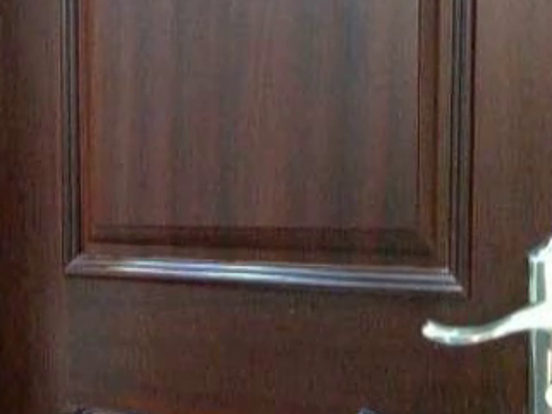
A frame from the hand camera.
Kindly provide the distance between the spot at [508, 342] and the spot at [308, 102].
[1] 84 mm
[2] 245 mm
[3] 418 mm
[4] 144 mm
2

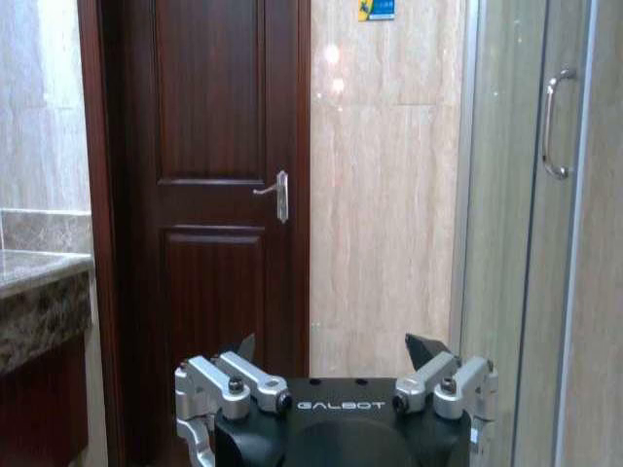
Kindly provide the distance between the spot at [64, 175] and the spot at [126, 177].
[1] 206 mm
[2] 107 mm
1

